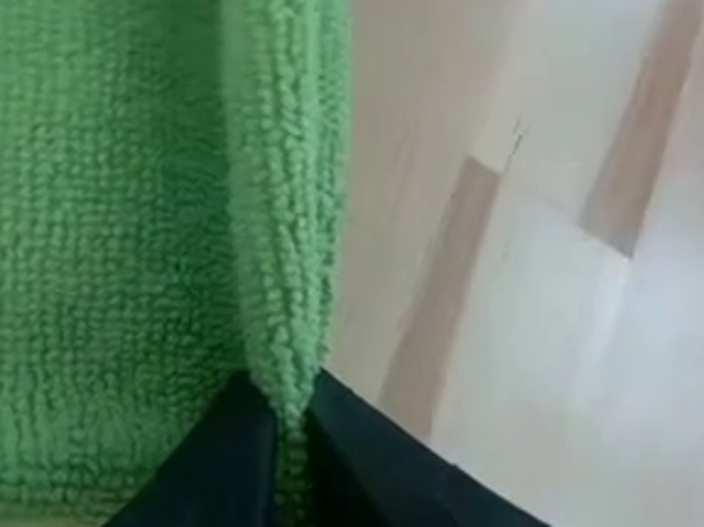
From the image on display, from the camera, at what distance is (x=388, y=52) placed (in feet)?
0.428

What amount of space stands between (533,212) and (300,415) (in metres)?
0.069

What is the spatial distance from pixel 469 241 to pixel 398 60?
1.26 inches

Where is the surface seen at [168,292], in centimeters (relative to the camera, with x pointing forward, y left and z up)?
(10.6, 2.5, -0.4)

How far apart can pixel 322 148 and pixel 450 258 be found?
0.035m

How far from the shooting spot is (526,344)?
0.143 meters

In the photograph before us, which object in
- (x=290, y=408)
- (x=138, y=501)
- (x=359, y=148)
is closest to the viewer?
(x=138, y=501)

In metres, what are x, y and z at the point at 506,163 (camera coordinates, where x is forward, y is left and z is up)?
(0.142, -0.025, 0.017)

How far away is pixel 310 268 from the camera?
0.106m

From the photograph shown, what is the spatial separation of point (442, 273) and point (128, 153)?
0.056 meters

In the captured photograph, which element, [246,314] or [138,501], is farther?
[246,314]

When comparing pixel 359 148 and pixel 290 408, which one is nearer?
pixel 290 408

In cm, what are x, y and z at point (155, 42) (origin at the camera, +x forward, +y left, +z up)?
(10.9, 2.8, 3.1)

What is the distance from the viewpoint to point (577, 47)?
0.151m

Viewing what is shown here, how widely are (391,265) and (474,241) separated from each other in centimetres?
1.7

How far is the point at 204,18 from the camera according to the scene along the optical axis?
0.112 m

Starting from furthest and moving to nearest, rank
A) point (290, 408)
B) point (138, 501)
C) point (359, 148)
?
point (359, 148) → point (290, 408) → point (138, 501)

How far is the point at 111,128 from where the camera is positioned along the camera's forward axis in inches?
4.12

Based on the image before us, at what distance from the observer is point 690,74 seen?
16.5 cm

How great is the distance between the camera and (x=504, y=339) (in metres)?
0.141

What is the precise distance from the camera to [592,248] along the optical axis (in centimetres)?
15.2

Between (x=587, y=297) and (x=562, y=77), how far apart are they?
0.129ft
